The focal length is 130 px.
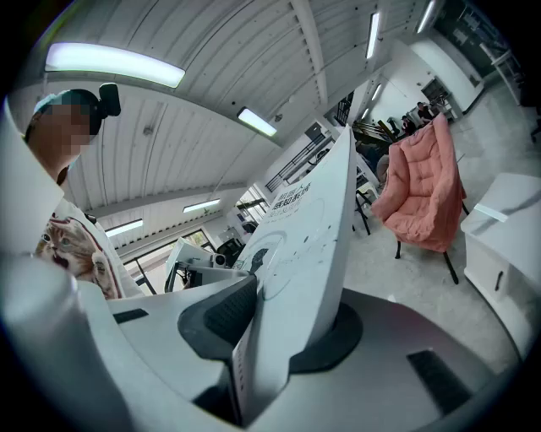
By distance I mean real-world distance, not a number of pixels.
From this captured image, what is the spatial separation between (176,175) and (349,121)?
7.199 metres

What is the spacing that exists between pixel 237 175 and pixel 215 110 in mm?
2362

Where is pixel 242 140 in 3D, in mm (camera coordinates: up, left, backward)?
(1652, 669, -2608)

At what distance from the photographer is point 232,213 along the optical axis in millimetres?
5235

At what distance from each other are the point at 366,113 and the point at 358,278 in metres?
7.034

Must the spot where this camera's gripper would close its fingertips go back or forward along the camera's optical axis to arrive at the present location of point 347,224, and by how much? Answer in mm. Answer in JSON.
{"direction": "back", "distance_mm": 28}

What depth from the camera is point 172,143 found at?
152.1cm

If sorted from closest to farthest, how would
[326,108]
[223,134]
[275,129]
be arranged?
[223,134], [275,129], [326,108]

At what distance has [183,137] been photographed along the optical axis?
159.2cm

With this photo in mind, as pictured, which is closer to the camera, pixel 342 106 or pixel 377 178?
pixel 377 178

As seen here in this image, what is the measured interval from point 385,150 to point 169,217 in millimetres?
6383

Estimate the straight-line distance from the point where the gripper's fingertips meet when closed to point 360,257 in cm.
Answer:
175.4

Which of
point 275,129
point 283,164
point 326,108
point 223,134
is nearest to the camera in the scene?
point 223,134

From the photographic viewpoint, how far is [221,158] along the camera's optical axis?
2.696 meters

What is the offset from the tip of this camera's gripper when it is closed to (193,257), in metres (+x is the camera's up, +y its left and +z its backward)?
(-0.028, 0.137, -0.099)

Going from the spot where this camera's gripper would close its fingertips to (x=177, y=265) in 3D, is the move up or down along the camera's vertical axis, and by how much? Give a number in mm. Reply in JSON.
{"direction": "down", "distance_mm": 32}

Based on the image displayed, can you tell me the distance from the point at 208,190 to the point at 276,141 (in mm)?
2475

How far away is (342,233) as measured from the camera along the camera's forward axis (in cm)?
7.6

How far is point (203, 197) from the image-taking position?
3379mm

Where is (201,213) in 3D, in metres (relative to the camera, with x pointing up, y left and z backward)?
(0.025, 2.626, -4.426)

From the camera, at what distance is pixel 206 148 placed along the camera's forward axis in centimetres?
212.7

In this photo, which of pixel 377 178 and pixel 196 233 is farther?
pixel 196 233

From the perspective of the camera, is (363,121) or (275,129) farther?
(363,121)

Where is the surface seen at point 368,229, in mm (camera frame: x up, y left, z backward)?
(-234, -1399, -1579)

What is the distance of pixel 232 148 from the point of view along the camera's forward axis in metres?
2.646

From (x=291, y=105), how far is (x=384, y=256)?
11.126 feet

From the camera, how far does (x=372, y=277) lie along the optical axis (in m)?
0.983
